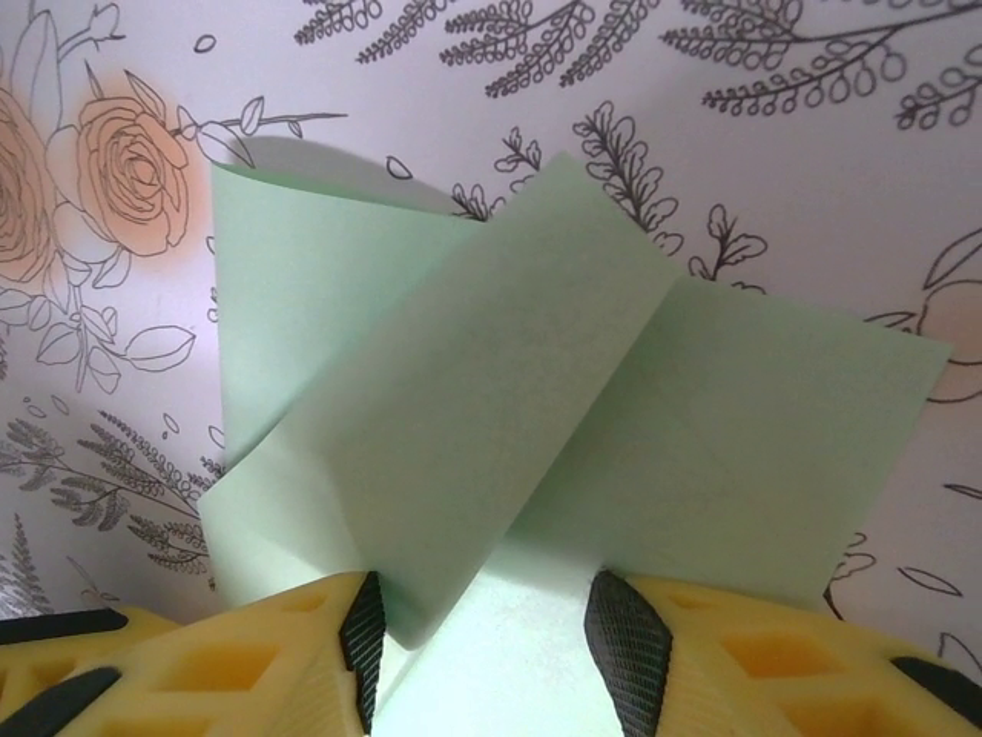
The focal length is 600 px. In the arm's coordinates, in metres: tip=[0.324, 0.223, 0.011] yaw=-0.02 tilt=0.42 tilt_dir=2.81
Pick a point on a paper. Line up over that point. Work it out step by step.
Paper: at (415, 449)
Where the gripper would land: (511, 583)
Error right in the image ≈ -0.013 m
Error up in the image ≈ 0.023 m
Image right, in the arm's axes = (cos(yaw), sin(yaw)) = (cos(-0.02), sin(-0.02)) = (1.000, -0.020)
Image up, in the arm's axes = (-sin(yaw), cos(yaw)) = (0.020, 1.000)
Move = error right × image right + error up × image up = -0.013 × (1.000, -0.020) + 0.023 × (0.020, 1.000) = (-0.013, 0.023) m
Target = tip + move = (0.324, 0.223) + (-0.013, 0.023) = (0.311, 0.246) m
Length of the move = √((-0.013)² + 0.023²) = 0.026 m
Lined up before moving (within 0.02 m)? 0.026 ≥ 0.02, so no
